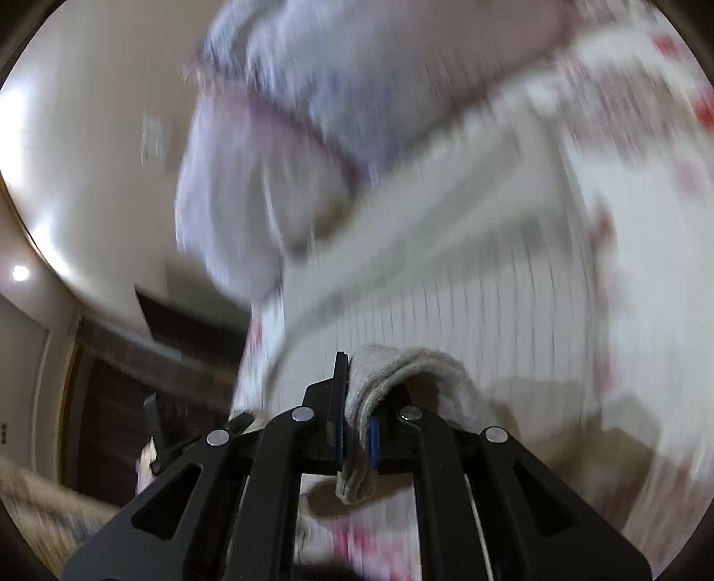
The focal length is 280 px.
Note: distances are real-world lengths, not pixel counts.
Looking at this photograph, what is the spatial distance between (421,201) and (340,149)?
0.554 ft

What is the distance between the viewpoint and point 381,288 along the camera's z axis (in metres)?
0.28

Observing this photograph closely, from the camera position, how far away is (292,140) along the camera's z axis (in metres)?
0.36

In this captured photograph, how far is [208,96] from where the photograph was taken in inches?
12.18

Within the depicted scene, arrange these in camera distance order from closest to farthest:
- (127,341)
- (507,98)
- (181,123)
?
(507,98) < (181,123) < (127,341)

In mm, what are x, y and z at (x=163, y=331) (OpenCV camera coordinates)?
(-1007, 197, 1173)

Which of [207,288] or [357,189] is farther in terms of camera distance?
[207,288]

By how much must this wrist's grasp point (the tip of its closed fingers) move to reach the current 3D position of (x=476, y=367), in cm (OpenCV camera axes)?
(7.4, 0.9, 2.7)

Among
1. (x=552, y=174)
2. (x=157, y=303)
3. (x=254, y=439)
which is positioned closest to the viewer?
(x=254, y=439)

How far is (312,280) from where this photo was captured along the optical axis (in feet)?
1.52

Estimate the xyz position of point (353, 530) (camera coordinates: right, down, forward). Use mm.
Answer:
(-2, 206, 174)

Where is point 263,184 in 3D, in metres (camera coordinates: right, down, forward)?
(-0.148, -0.176, 0.400)

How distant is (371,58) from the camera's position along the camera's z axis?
222 millimetres

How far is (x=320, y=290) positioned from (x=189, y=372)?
2.99 m

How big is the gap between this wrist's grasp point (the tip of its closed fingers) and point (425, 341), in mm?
91

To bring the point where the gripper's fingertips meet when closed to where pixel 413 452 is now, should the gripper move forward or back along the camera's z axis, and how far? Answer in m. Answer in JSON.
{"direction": "back", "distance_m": 0.064}

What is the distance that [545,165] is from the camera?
15.1cm

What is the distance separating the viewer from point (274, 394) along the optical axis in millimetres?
429

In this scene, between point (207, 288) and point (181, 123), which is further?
point (207, 288)

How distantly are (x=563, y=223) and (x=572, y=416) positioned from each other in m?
0.11

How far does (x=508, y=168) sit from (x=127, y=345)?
11.480ft

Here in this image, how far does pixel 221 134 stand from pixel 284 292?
36.1 centimetres

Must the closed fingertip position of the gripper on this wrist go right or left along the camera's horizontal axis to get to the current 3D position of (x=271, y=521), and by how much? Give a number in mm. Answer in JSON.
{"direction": "left", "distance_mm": 18}

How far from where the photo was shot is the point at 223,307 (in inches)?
44.04

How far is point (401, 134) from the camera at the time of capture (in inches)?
12.17

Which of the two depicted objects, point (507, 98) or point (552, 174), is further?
point (507, 98)
